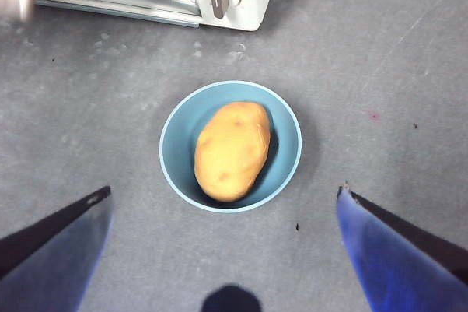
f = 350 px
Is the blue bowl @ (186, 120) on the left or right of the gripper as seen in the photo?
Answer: Left
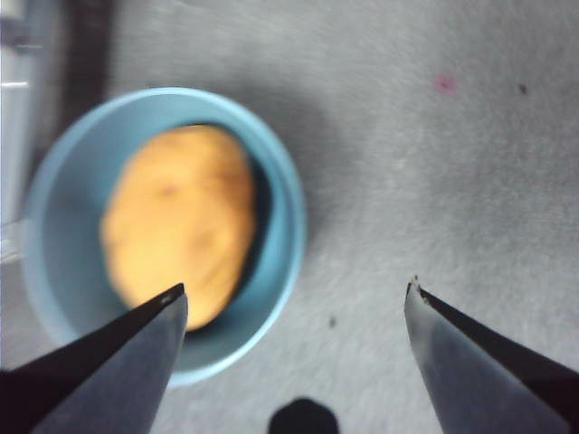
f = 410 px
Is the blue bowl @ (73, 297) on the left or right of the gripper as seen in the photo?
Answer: Left
